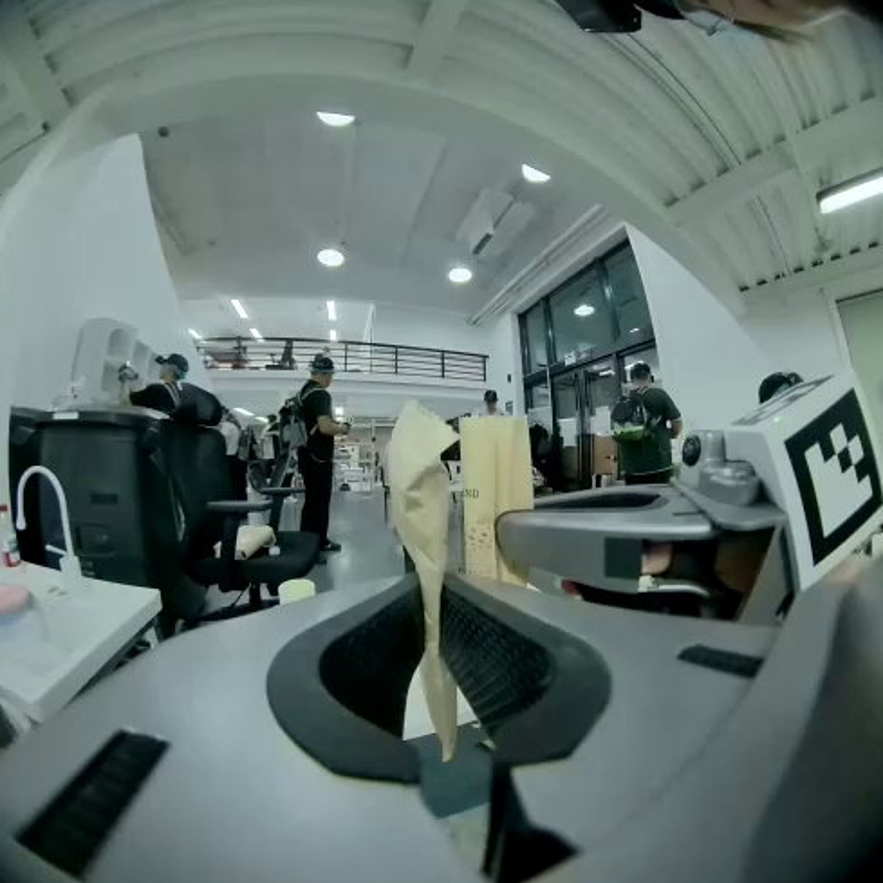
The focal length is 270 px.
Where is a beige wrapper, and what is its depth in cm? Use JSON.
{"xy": [495, 445], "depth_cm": 15.2}
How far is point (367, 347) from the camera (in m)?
6.572
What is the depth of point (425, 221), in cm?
471.0
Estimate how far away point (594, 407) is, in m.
4.558
